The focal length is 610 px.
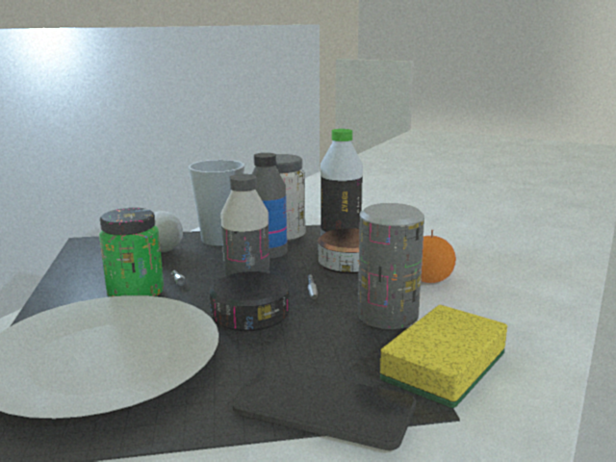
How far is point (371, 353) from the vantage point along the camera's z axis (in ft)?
1.942

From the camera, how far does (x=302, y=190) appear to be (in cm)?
87.8

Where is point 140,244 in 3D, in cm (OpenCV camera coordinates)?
(-18.4, 1.5, 67.7)

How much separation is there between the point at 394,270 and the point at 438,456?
201mm

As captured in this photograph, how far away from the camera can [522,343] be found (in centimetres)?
61.2

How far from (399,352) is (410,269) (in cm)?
10.9

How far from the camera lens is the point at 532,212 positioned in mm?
1025

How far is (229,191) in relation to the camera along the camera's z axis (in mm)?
849

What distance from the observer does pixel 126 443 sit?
0.473 m

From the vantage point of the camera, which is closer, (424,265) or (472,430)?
(472,430)

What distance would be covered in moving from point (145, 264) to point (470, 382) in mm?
373

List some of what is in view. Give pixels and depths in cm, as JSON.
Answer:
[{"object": "bottle", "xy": [341, 184], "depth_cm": 85.0}, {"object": "can", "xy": [249, 300], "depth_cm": 62.6}]

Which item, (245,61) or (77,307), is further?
(245,61)

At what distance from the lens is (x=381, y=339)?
2.028ft

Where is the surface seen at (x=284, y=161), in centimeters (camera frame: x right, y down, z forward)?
(-3.3, -9.8, 86.0)

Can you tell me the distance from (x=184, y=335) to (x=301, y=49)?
4.415 ft

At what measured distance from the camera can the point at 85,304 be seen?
0.670 m

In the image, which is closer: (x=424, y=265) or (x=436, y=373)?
(x=436, y=373)
